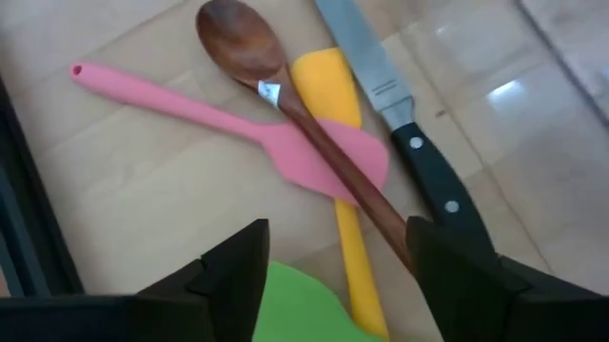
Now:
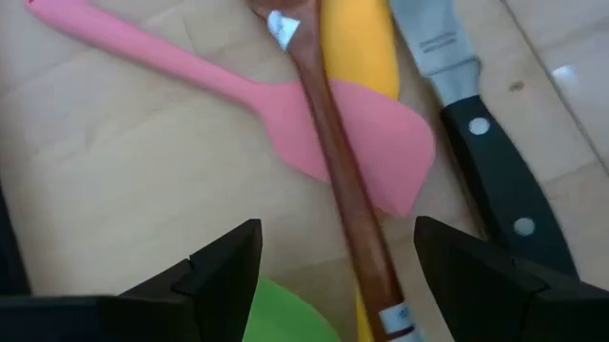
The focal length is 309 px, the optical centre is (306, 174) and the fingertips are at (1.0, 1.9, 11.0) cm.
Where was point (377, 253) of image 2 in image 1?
[359, 237]
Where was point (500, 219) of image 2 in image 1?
[436, 204]
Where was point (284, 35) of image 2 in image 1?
[272, 95]
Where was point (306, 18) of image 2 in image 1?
[284, 82]
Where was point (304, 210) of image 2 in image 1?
[303, 214]
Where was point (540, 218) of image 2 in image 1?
[462, 201]
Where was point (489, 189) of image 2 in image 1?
[427, 184]
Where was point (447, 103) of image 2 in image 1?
[394, 128]
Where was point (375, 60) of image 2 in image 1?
[343, 104]
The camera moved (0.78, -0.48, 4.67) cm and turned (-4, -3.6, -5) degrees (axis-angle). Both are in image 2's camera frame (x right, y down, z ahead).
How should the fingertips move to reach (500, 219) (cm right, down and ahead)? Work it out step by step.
Match in image 1: (436, 204)
Lens distortion: small
With the camera's turn undone = (436, 204) rotated by (4, 3.6, 5) degrees = (456, 195)
Parallax in x = 456 - 500 = -44 px
Pixels from centre = 456 - 306 = 150 px
Depth = (focal length × move right - pixels from centre × move ahead) / parallax = (309 × 0.78 - 150 × 4.67) / (-44) = (241.02 - 700.5) / (-44) = -459.48 / (-44) = 10.4 cm
Right of the camera = (x - centre x) × depth / focal length = (500 - 306) × 10.4 / 309 = 6.5 cm
Down from the camera = (y - centre y) × depth / focal length = (219 - 174) × 10.4 / 309 = 1.5 cm
Offset = (right, down, depth) - fingertips = (6.5, 1.5, 10.4) - (1.0, 1.9, 11.0) = (5.5, -0.4, -0.6) cm
Is that point where the fingertips would close? no
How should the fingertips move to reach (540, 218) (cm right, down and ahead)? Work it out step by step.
Match in image 1: (462, 201)
Lens distortion: small
With the camera's turn undone = (462, 201) rotated by (4, 3.6, 5) degrees = (484, 195)
Parallax in x = 484 - 540 = -56 px
Pixels from centre = 484 - 306 = 178 px
Depth = (focal length × move right - pixels from centre × move ahead) / parallax = (309 × 0.78 - 178 × 4.67) / (-56) = (241.02 - 831.26) / (-56) = -590.24 / (-56) = 10.5 cm
Right of the camera = (x - centre x) × depth / focal length = (540 - 306) × 10.5 / 309 = 8.0 cm
Down from the camera = (y - centre y) × depth / focal length = (218 - 174) × 10.5 / 309 = 1.5 cm
Offset = (right, down, depth) - fingertips = (8.0, 1.5, 10.5) - (1.0, 1.9, 11.0) = (7.0, -0.4, -0.5) cm
Is that point where the fingertips would close? no
